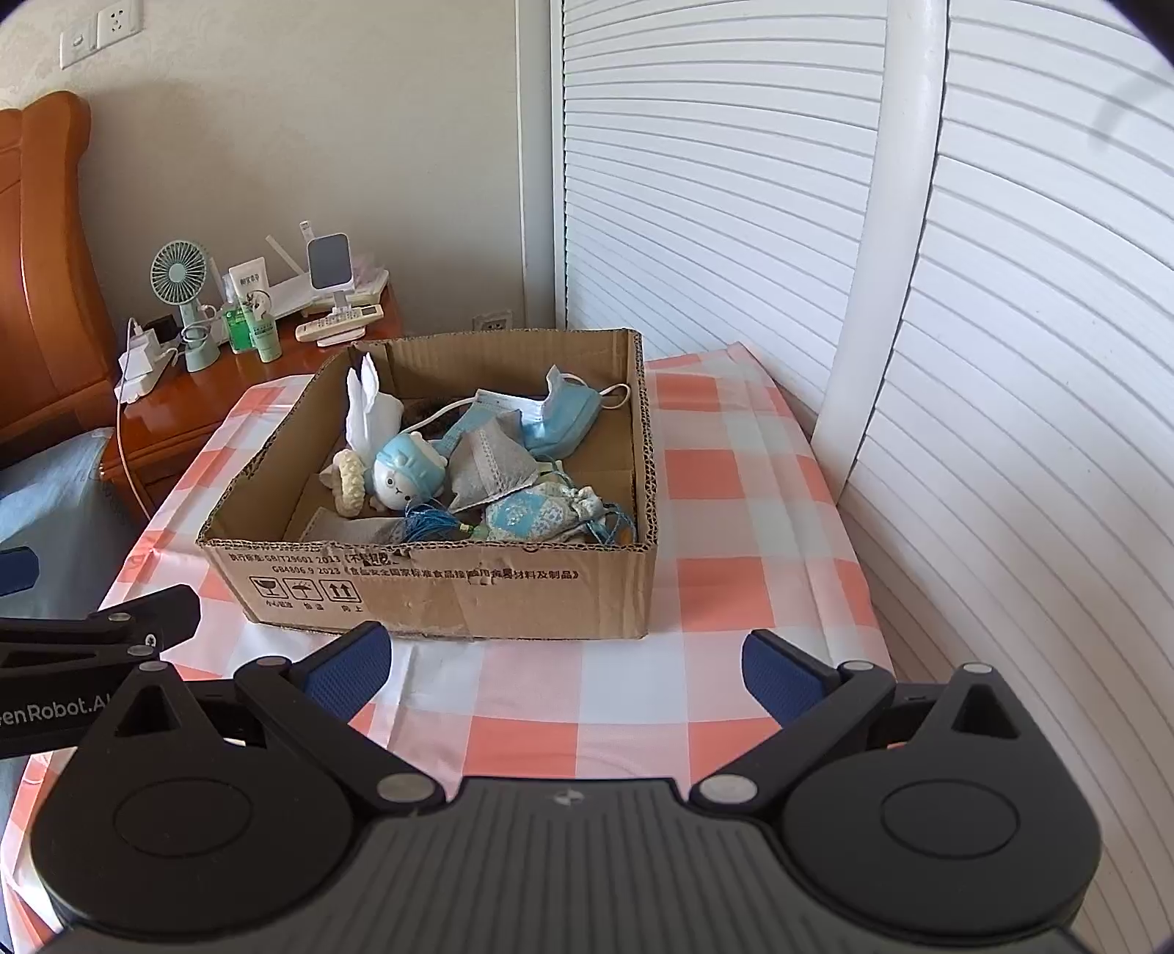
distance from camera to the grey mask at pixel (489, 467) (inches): 13.6
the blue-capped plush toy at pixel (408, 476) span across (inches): 1.9
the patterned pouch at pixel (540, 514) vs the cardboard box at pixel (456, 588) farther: patterned pouch
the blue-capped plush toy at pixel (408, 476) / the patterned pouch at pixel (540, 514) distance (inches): 3.5
